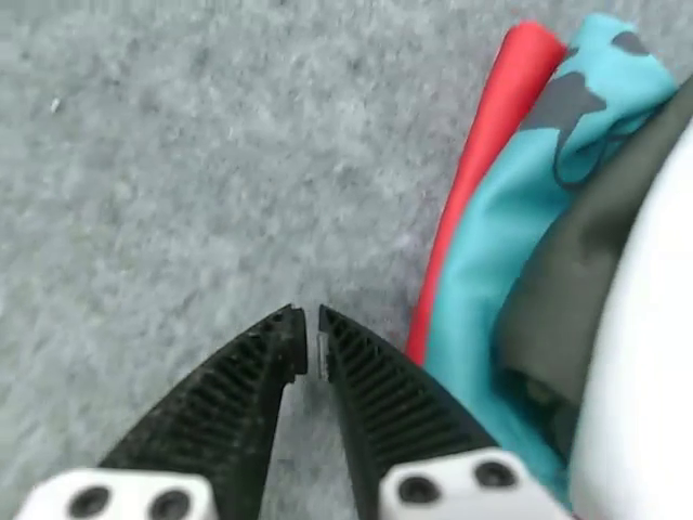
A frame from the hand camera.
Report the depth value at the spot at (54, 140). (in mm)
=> 134
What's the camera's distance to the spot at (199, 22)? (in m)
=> 0.143
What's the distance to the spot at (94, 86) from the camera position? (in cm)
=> 13.6
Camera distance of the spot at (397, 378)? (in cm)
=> 10.1
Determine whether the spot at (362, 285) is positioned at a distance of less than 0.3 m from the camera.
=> yes
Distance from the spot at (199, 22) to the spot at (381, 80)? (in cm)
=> 5.6
